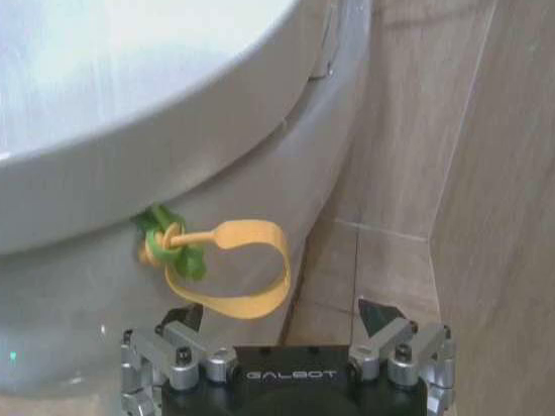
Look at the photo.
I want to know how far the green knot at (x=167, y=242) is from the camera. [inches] ~8.0 in.
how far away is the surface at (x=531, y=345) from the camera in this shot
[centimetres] ~40.0 cm.
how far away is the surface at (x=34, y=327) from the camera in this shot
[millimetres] ~198 mm.
